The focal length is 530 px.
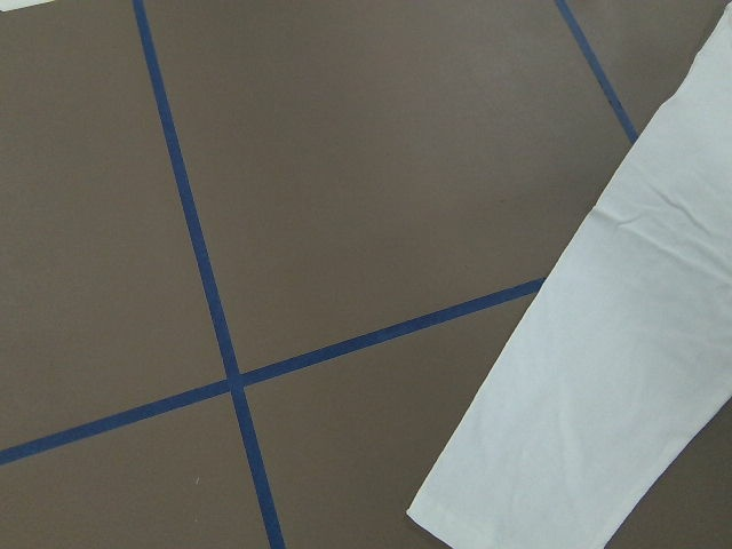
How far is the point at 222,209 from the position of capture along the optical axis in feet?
1.465

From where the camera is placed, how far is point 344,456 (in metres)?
0.395

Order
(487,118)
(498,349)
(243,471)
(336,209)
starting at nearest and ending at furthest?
(243,471) → (498,349) → (336,209) → (487,118)

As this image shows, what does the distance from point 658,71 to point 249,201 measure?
41.1 cm

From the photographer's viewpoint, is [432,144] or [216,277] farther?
[432,144]

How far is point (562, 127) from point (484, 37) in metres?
0.118

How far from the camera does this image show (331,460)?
15.48 inches

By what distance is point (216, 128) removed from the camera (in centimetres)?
46.9

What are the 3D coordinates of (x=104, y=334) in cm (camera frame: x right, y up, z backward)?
(-20.2, -4.4, -41.1)

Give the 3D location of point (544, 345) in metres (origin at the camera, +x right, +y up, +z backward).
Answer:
(0.143, -0.055, -0.426)

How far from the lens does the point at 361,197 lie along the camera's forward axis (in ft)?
1.501

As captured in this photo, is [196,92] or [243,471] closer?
[243,471]

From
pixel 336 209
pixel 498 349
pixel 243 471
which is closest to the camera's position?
pixel 243 471

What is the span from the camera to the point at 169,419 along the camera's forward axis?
1.297 feet

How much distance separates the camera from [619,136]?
1.609ft

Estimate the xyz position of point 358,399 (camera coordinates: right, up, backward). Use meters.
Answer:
(-0.006, -0.094, -0.407)

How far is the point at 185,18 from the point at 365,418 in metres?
0.401

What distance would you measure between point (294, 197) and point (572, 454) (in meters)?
0.301

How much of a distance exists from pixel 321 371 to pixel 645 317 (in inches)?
10.55

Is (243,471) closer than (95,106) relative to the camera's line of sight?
Yes

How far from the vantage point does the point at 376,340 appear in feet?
1.384

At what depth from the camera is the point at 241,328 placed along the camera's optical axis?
1.372 feet

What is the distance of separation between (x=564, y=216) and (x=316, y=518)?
1.042 feet
